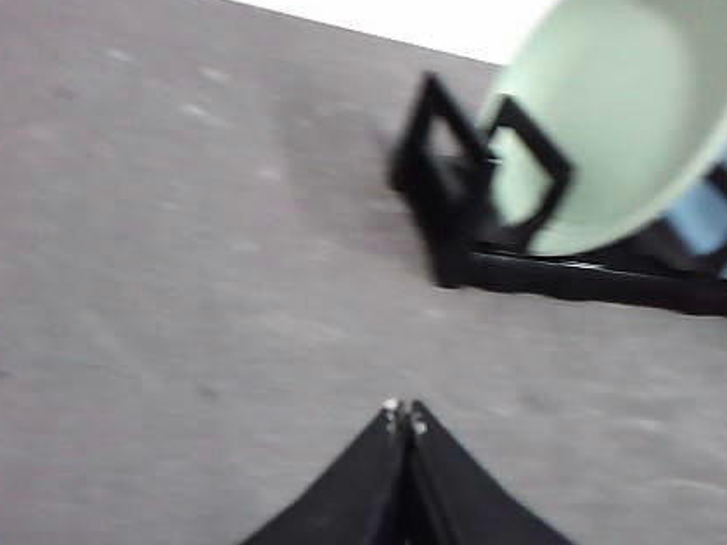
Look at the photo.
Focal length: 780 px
The camera is separated from the surface at (674, 250) by 0.507 meters.
Looking through the camera, the surface at (135, 199) is about 0.407 meters away.
By my estimate, the surface at (308, 270) is 0.401 meters from the camera.
Between the surface at (525, 76) and the surface at (263, 61), the one lying at greater depth is the surface at (263, 61).
A string stretched from the surface at (674, 250) to the surface at (120, 504) would measure 0.387 meters.
Along the camera's viewing axis, the surface at (437, 410) is 0.338 meters out.
Relative to the camera, the surface at (120, 504) sits at a depth of 0.257 meters.
Straight-line distance, the surface at (135, 199) to the surface at (263, 61): 0.264 meters.
